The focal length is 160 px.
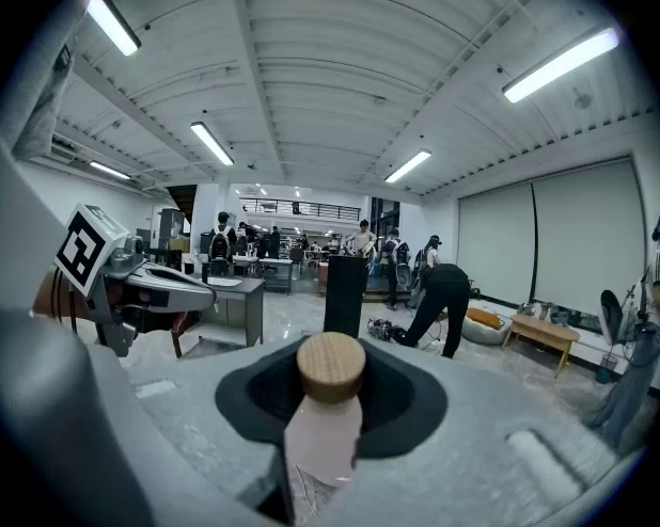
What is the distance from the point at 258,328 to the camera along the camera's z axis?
1536 millimetres

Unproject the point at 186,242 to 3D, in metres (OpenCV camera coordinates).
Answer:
(-4.078, -0.559, 3.666)

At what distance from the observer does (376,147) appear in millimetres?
2431

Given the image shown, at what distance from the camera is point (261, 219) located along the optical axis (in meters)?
5.071

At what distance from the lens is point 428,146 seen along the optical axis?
2066mm

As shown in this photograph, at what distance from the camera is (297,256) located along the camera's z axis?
4.980 m

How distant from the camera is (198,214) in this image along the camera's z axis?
11.983 feet

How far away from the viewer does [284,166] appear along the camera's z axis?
3.334 meters

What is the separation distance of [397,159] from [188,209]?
6.360 metres

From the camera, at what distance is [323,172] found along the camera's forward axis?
3621mm

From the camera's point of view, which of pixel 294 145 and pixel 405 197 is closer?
pixel 294 145

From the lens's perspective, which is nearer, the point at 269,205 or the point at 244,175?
the point at 244,175

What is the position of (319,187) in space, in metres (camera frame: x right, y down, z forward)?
(-0.268, -2.004, 3.964)

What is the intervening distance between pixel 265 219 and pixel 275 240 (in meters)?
1.150

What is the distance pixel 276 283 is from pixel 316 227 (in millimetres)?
2341

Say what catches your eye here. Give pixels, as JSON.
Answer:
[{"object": "jar", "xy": [321, 443]}]

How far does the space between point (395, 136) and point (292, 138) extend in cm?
173.2

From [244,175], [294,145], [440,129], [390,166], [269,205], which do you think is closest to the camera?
[440,129]
